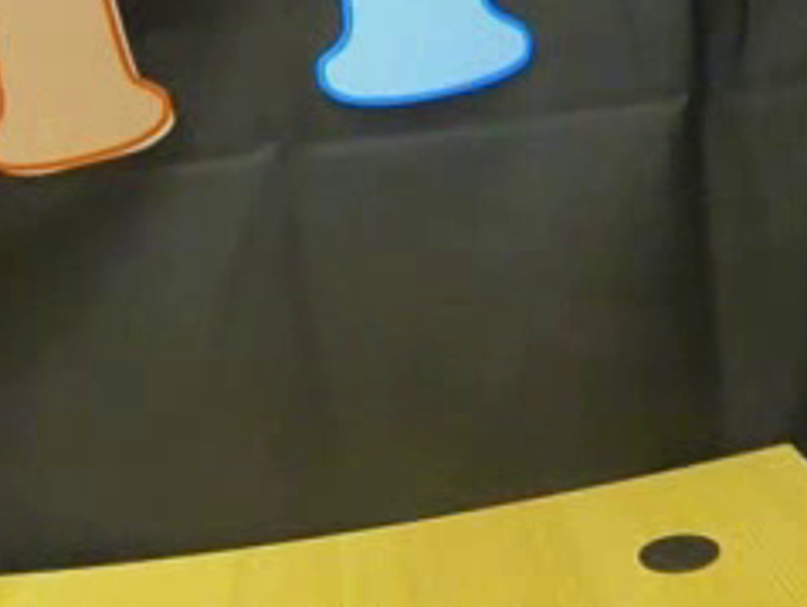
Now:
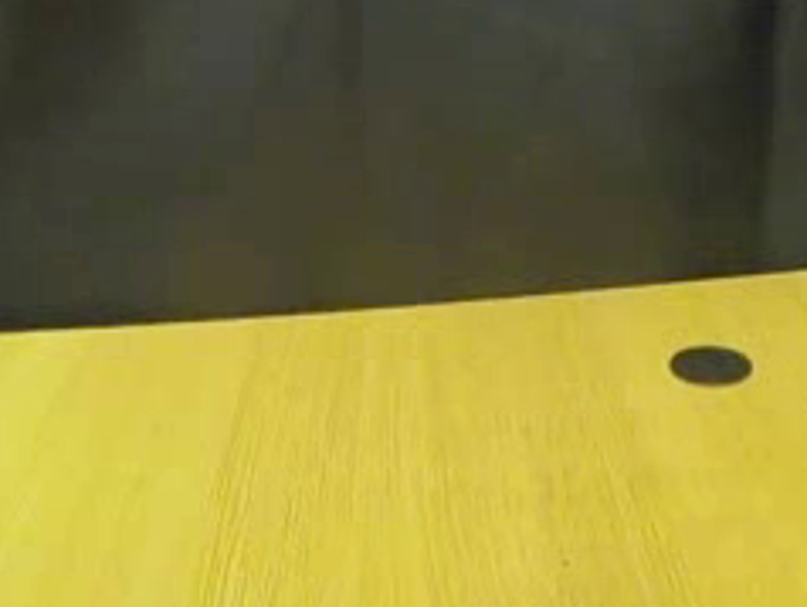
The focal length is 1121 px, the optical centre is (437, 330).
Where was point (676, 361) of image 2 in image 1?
[646, 552]
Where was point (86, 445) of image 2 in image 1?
out of view
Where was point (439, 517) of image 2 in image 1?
out of view
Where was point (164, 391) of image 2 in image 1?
out of view
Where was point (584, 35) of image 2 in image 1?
[521, 244]
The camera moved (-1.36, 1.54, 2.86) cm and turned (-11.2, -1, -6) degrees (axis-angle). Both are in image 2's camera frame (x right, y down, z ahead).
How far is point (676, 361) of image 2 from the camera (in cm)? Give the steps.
Same point in image 1: (646, 552)
Lens distortion: too large to triangulate
Depth by eye ≈ 80.1 cm
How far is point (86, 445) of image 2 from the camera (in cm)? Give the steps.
Same point in image 1: out of view, so can't triangulate
Depth by eye ≈ 70.6 cm
